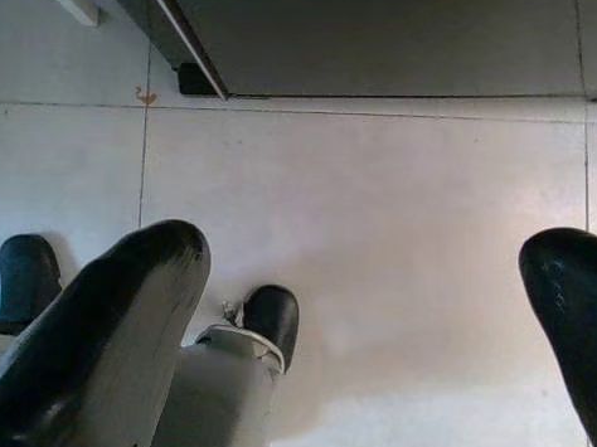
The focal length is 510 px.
Work out how far point (209, 174) is from the camera's viewpoint.
[A] 661 millimeters
[B] 1041 millimeters
-> A
How far apart are point (324, 331) and point (339, 232) in real space, point to point?
[A] 129 millimeters
[B] 79 millimeters
-> A
Between point (153, 345) and point (582, 130), how far is it?
[A] 1135 millimeters
[B] 703 millimeters
-> B
Work out how far point (324, 331) is from the camera's viewpoint.
[A] 5715 millimeters
[B] 2773 millimeters
[C] 1346 millimeters
[D] 653 millimeters
-> D
Give me the range from the camera to point (339, 232).
[A] 652 millimeters
[B] 313 millimeters
-> A
